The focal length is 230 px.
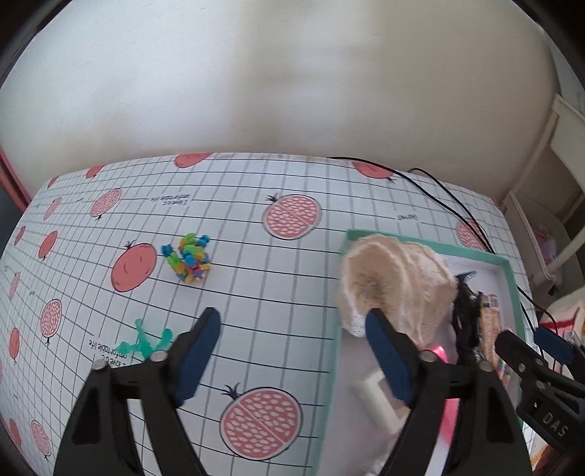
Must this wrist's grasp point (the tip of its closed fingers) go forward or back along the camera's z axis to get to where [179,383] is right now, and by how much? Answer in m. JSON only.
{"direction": "back", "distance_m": 0.071}

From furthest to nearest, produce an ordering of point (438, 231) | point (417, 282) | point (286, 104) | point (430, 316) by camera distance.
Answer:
point (286, 104) → point (438, 231) → point (430, 316) → point (417, 282)

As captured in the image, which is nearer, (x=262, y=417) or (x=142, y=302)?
(x=262, y=417)

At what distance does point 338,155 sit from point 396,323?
0.332m

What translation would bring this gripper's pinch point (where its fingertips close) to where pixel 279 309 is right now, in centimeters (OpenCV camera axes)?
(-1.0, 1.7, 6.6)

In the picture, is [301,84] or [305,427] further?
[301,84]

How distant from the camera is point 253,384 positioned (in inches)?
6.28

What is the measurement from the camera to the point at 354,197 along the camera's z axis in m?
0.273

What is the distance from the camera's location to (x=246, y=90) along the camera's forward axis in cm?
29.7

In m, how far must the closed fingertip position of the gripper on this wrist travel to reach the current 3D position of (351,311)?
0.045

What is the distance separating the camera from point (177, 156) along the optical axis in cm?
33.1

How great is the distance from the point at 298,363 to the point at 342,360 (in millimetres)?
36

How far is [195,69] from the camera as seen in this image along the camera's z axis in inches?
10.27

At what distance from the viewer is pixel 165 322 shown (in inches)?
7.28

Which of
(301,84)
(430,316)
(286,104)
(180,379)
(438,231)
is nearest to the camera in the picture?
(180,379)

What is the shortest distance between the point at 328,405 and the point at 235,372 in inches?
3.20

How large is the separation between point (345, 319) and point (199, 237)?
0.589 feet

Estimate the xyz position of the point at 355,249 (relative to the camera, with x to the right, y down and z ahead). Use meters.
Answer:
(0.045, -0.001, 0.154)

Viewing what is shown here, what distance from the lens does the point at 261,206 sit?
264mm

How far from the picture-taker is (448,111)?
25.3 centimetres

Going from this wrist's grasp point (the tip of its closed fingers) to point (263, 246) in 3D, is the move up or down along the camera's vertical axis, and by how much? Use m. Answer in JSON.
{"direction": "up", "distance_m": 0.041}

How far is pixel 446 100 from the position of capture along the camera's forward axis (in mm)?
240

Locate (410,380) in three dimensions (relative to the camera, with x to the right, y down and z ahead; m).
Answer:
(0.042, 0.045, 0.062)

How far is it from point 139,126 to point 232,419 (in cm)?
54.0

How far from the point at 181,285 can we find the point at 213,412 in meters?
0.127

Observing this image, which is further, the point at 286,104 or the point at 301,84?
the point at 286,104

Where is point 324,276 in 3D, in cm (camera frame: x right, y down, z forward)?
(3.1, 2.4, 21.4)
